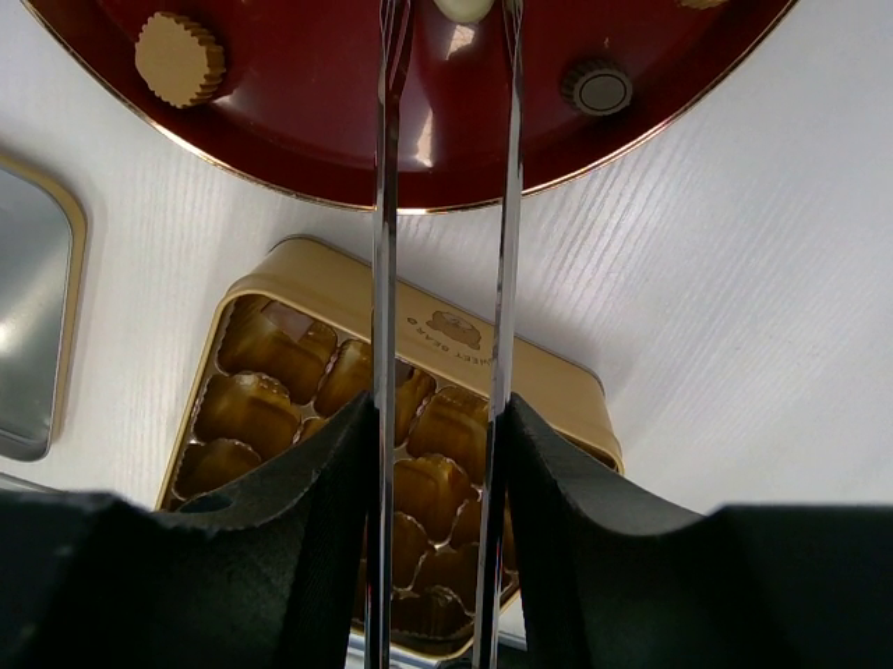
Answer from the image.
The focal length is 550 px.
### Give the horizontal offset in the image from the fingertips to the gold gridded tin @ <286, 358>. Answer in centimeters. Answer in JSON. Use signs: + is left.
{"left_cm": 6.7}

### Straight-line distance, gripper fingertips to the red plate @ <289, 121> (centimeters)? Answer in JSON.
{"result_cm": 14.0}

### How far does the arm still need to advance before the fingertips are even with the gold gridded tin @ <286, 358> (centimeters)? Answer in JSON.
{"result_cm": 6.1}

